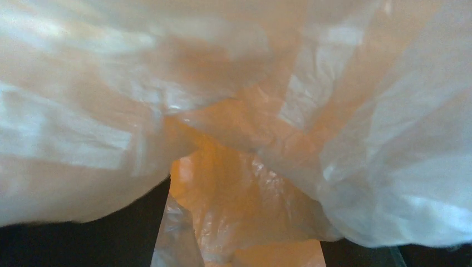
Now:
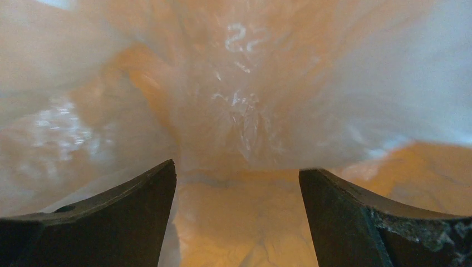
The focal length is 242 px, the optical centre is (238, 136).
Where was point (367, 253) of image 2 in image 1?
on the gripper
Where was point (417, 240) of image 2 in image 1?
on the gripper
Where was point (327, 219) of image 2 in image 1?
on the gripper
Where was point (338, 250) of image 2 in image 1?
on the gripper
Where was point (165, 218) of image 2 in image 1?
on the gripper
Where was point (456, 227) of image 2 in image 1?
on the gripper
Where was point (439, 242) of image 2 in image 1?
on the gripper
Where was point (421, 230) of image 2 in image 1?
on the gripper
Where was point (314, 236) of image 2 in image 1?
on the gripper
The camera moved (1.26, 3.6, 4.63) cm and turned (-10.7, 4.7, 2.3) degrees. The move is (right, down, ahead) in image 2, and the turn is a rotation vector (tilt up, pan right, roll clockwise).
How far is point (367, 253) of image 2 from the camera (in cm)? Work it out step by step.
Match in image 1: it moves with the camera, so can't triangulate
Depth by eye ≈ 7.1 cm
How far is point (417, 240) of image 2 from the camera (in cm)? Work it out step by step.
Match in image 1: it moves with the camera, so can't triangulate
Depth by eye ≈ 5.1 cm
